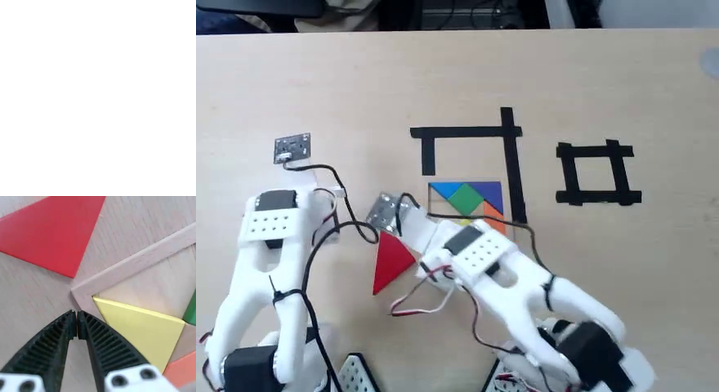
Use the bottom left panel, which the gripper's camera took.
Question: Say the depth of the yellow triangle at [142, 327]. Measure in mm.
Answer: 133

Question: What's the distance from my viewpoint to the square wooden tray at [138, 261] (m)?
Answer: 0.123

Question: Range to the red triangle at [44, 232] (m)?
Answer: 0.111

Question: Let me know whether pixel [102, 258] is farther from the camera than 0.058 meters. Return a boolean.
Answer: true

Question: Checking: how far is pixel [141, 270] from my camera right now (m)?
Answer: 0.124

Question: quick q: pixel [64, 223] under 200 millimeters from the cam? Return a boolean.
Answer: true

